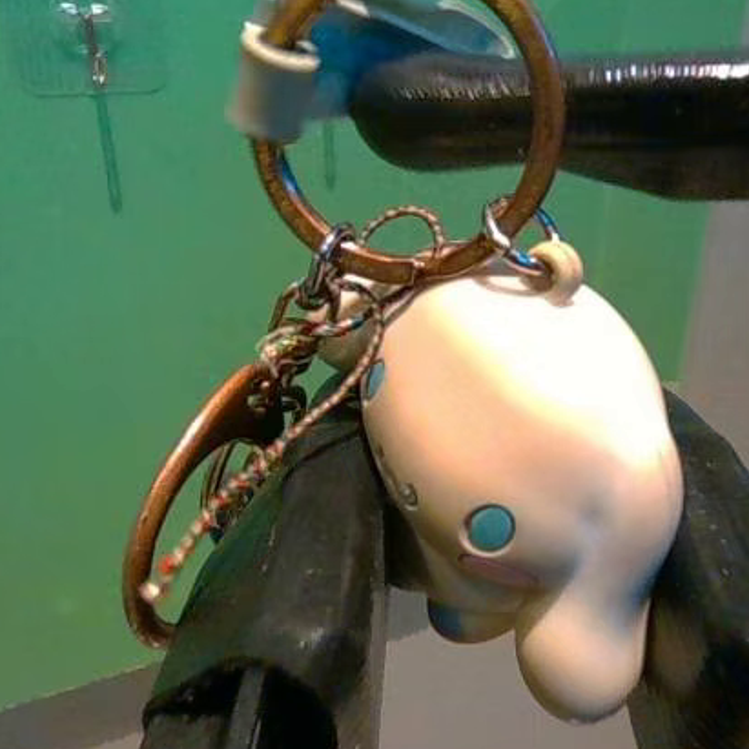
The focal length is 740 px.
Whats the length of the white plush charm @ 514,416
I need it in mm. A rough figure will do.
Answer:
approx. 43 mm
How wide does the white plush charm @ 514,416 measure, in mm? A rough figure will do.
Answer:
approx. 26 mm
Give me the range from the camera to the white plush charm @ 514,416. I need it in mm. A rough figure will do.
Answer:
approx. 67 mm
